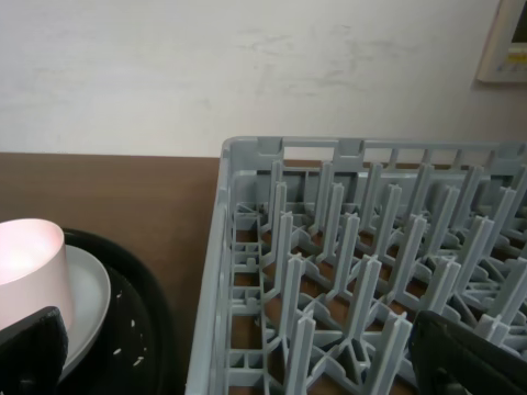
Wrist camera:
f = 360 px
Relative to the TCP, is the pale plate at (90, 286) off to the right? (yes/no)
no
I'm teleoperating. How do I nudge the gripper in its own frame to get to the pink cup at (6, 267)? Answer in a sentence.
In the end effector's own frame, reaching the pink cup at (6, 267) takes a move of 18.2 centimetres to the left, 9.7 centimetres down and 16.0 centimetres forward.
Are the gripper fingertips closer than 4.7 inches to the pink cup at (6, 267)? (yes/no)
no
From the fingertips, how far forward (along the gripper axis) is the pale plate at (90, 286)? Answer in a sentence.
Looking down the gripper's axis, the fingertips are behind the pale plate at (90, 286) by 19.4 centimetres.
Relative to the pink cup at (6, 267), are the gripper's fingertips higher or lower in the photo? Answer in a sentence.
In the photo, the gripper's fingertips appear lower than the pink cup at (6, 267).
